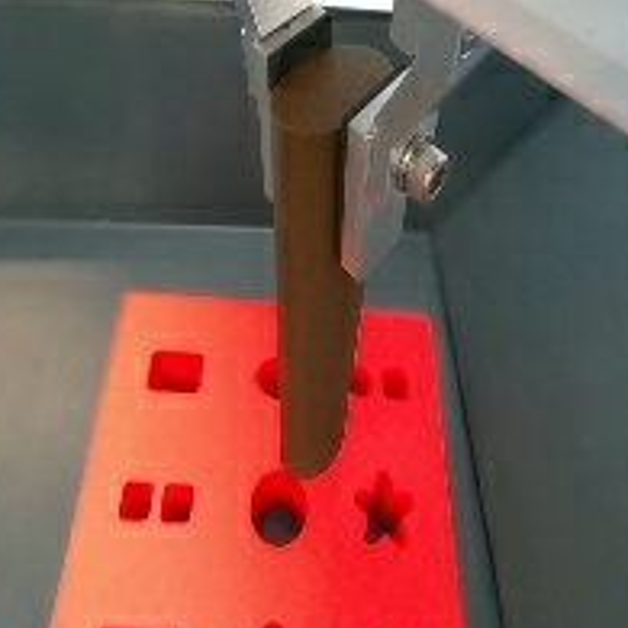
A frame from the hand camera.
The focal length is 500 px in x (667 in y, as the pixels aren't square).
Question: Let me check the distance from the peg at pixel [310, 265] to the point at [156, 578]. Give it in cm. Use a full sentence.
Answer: The Euclidean distance from the peg at pixel [310, 265] to the point at [156, 578] measures 20.5 centimeters.

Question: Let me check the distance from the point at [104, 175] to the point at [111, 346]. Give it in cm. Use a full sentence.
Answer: The Euclidean distance from the point at [104, 175] to the point at [111, 346] measures 11.7 centimeters.

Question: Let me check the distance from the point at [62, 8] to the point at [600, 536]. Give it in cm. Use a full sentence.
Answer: The Euclidean distance from the point at [62, 8] to the point at [600, 536] measures 45.1 centimeters.

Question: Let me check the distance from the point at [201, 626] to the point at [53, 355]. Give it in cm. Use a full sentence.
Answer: The Euclidean distance from the point at [201, 626] to the point at [53, 355] measures 21.6 centimeters.

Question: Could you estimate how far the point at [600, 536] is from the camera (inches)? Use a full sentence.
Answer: Measured from the camera, the point at [600, 536] is 12.1 inches away.

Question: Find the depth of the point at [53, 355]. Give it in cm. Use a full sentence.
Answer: From the viewpoint of this photo, the point at [53, 355] is 39.7 centimeters away.

